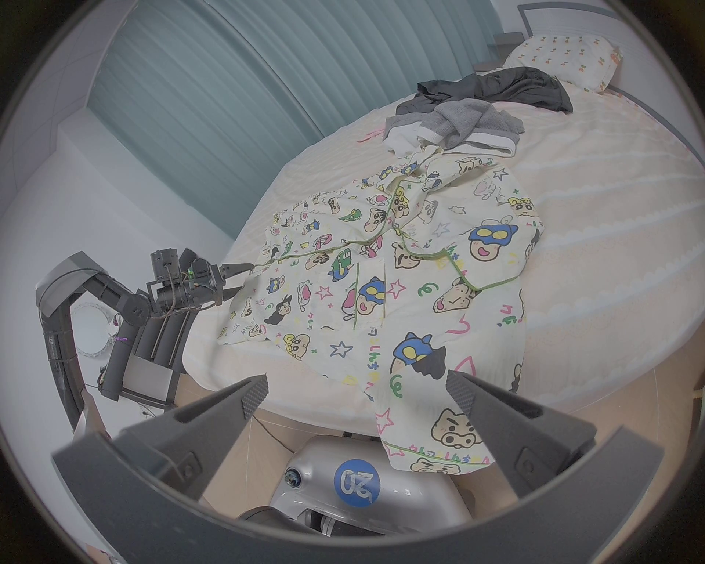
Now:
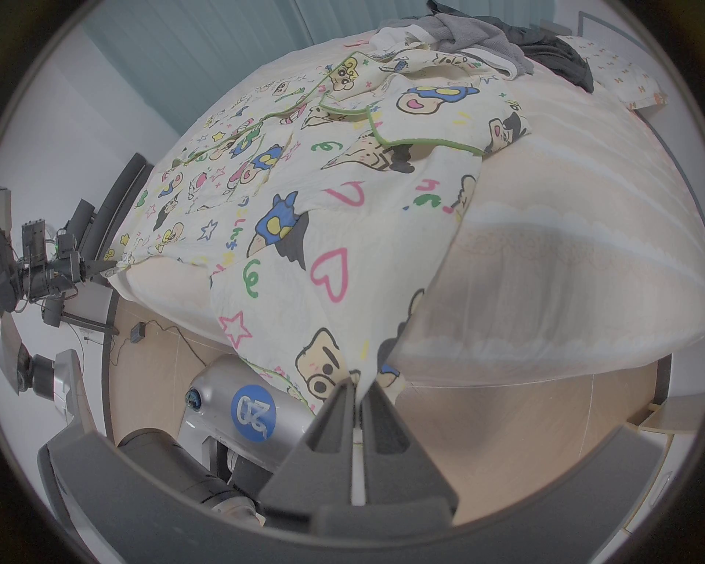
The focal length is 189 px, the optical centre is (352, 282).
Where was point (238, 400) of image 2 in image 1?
[341, 474]
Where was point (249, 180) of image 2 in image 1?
[368, 312]
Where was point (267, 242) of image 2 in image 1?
[405, 364]
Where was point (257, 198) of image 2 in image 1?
[384, 330]
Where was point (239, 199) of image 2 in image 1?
[366, 329]
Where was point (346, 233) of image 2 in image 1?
[468, 359]
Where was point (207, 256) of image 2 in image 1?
[355, 376]
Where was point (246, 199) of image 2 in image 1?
[375, 330]
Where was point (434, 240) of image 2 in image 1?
[511, 350]
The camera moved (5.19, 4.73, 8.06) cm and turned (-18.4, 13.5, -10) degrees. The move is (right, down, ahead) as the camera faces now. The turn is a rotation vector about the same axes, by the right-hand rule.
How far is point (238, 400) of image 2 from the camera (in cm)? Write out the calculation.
Same point in image 1: (341, 474)
Lens distortion: too large to triangulate
Estimated depth ~ 28.2 cm
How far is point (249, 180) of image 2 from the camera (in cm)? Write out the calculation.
Same point in image 1: (368, 312)
Lens distortion: too large to triangulate
Estimated depth ~ 13.5 cm
